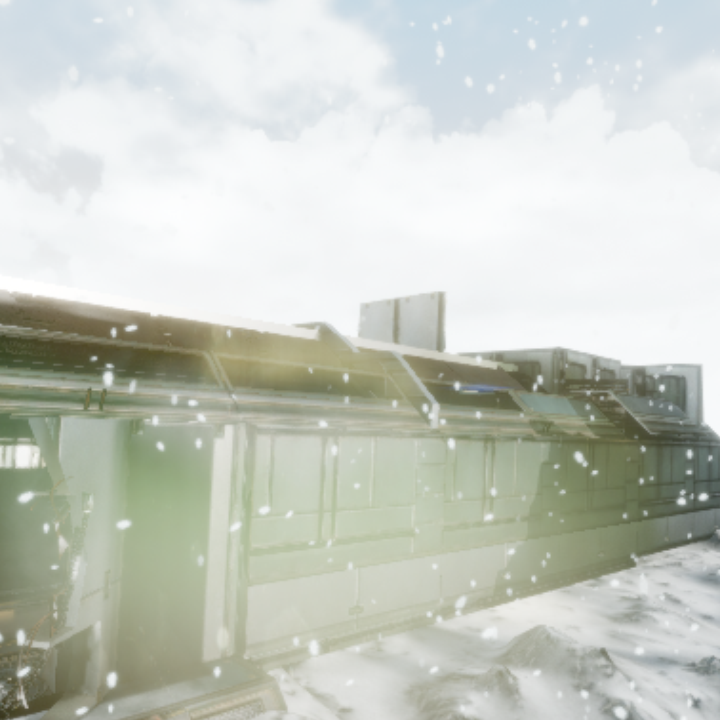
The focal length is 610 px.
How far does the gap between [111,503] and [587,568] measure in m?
10.4

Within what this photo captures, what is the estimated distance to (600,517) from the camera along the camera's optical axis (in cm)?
1315

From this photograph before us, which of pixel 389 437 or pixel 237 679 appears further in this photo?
pixel 389 437

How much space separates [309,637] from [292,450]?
93.5 inches

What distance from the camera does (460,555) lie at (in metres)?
9.67

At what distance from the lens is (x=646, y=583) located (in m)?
12.9

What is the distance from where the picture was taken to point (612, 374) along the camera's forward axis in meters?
18.3

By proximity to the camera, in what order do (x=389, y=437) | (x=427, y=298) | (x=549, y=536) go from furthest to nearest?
(x=427, y=298)
(x=549, y=536)
(x=389, y=437)

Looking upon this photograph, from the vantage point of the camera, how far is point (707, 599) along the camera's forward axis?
12.5 m

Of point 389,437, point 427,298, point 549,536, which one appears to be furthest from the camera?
point 427,298

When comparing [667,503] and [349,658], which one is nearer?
[349,658]

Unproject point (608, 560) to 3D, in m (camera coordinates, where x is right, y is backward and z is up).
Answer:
(5.24, -13.35, -4.36)

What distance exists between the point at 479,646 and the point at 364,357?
5009mm

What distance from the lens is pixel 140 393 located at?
21.5 feet

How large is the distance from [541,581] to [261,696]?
692 centimetres

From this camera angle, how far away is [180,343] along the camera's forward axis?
347 inches

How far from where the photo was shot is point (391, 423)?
30.1 feet

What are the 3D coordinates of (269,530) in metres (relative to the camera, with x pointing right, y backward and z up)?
(-1.09, -7.06, -2.05)

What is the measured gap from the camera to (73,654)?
5423mm

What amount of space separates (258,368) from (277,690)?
25.4 ft

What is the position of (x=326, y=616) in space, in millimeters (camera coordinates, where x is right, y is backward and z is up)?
(-449, -7638, -3320)

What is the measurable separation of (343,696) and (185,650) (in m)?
1.87

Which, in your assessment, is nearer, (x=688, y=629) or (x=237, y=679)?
(x=237, y=679)
